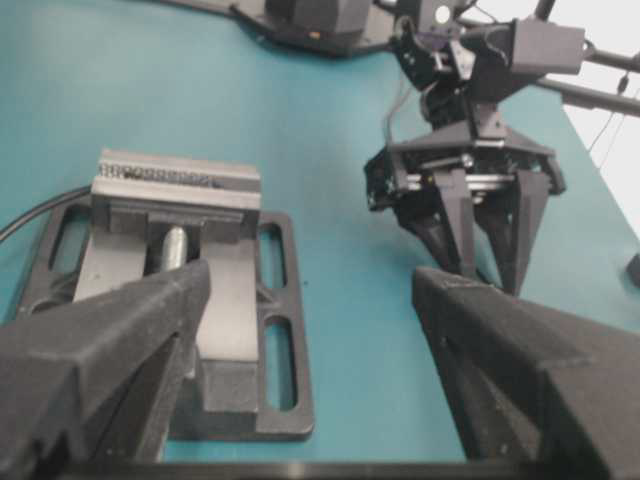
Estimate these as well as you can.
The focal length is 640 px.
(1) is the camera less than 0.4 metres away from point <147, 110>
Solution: Nope.
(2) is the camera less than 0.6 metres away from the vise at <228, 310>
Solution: Yep.
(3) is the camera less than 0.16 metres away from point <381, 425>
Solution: Nope.
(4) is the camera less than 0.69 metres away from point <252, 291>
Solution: Yep.
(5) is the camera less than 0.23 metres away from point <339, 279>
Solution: Nope.
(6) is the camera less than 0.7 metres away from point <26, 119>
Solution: Yep.
